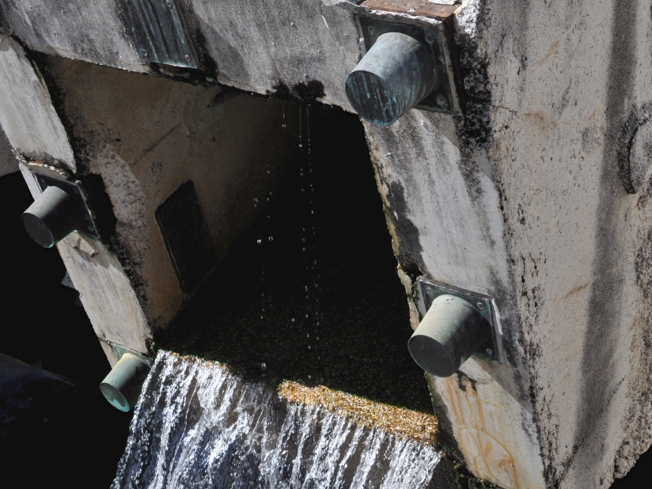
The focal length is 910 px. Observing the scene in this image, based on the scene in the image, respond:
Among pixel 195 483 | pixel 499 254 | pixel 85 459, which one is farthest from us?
pixel 85 459

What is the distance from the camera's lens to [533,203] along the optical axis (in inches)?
83.5

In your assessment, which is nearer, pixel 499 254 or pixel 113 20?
pixel 499 254

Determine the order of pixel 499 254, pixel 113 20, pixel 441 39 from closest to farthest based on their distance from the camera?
pixel 441 39 < pixel 499 254 < pixel 113 20

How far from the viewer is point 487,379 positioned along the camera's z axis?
99.5 inches

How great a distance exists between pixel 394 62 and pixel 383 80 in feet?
0.16

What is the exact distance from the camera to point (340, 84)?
2.16 metres

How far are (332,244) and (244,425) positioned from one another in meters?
0.96

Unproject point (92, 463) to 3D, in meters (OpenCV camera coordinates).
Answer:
(-1.25, 1.17, 4.96)

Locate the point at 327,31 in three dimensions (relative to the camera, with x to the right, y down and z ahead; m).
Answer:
(0.00, -0.48, 2.08)

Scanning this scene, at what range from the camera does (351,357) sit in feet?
11.1

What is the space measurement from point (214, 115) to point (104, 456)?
88.3 inches

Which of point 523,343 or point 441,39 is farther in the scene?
point 523,343

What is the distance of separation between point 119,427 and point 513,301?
3.50 metres

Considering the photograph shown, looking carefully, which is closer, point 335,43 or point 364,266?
point 335,43

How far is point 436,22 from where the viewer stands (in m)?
1.76

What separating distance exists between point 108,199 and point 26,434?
7.91ft

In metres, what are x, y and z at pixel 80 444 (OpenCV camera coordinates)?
(-1.35, 1.10, 5.08)

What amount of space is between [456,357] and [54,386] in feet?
12.7

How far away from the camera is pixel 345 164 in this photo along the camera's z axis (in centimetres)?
449

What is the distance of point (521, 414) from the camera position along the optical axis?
8.32ft

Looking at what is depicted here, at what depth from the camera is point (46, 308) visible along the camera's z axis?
5.87m

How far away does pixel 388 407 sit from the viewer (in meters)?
3.13
